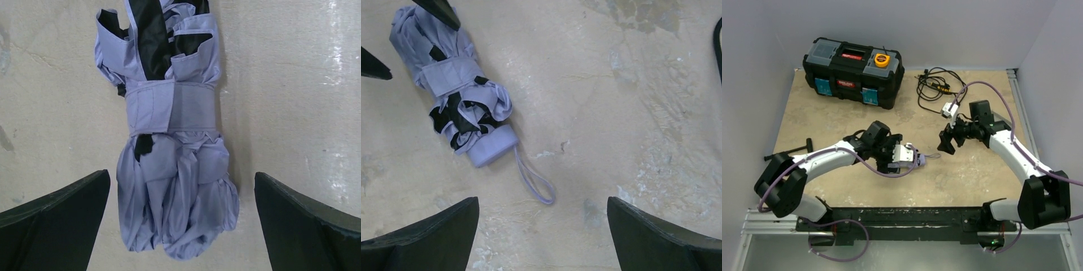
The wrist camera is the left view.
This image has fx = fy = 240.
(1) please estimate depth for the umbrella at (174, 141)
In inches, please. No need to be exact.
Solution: 5 in
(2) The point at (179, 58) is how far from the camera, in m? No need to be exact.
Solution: 0.13 m
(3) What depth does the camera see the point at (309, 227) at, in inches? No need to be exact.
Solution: 3 in
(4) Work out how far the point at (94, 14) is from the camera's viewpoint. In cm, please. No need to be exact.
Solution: 20 cm
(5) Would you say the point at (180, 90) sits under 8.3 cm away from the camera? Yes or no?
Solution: No
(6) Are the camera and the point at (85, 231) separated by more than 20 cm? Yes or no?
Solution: No
